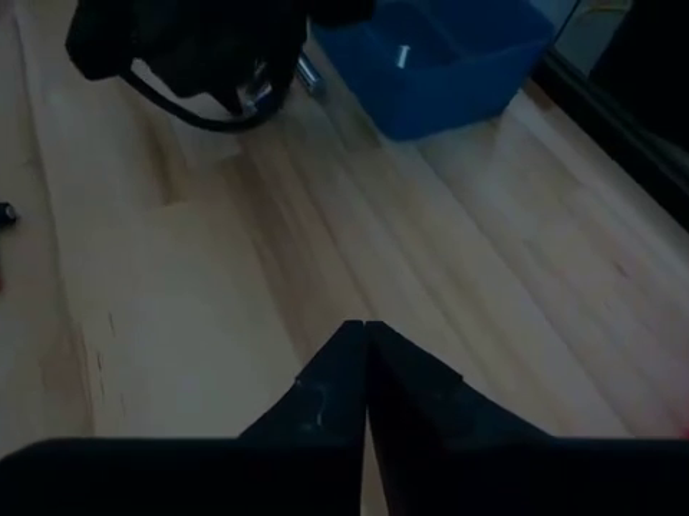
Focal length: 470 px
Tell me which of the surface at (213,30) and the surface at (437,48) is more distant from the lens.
Farther: the surface at (437,48)
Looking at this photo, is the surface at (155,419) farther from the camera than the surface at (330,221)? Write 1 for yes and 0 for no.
0
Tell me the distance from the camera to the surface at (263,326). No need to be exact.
Estimated at 263 mm.
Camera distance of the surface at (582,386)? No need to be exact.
Depth: 260 mm.
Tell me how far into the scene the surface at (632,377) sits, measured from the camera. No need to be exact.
The depth is 265 mm.
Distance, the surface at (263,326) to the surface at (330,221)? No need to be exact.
85 mm or so.
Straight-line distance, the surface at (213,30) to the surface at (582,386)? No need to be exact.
268 mm or so.
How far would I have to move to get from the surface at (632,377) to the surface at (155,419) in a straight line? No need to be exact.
Straight line: 258 mm.
